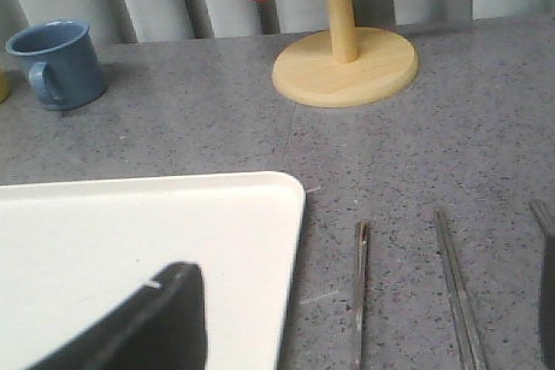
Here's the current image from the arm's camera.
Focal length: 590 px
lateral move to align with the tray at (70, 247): Left by 214 mm.
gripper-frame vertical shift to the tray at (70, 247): Down by 151 mm.
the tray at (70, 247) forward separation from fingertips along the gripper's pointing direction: 271 mm.
